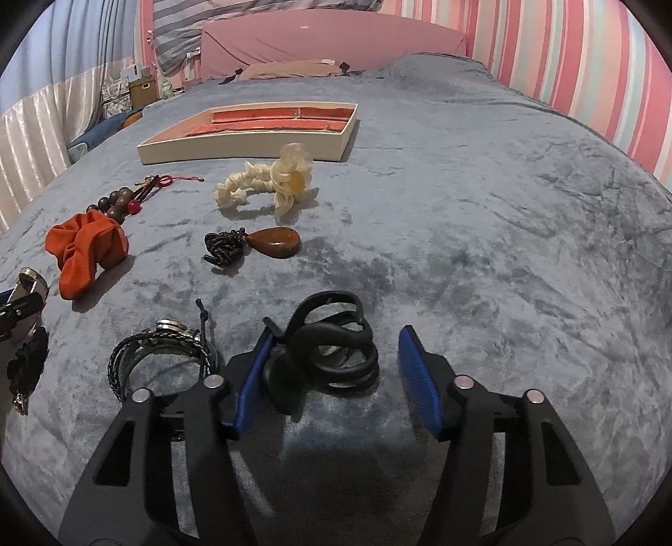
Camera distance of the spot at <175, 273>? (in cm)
15.7 centimetres
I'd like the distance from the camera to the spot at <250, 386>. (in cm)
7.6 centimetres
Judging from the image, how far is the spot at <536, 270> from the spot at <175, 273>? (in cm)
29.1 centimetres
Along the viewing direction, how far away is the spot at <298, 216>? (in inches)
8.3 inches
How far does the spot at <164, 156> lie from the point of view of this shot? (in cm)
30.1 centimetres
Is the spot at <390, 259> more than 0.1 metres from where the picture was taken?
yep
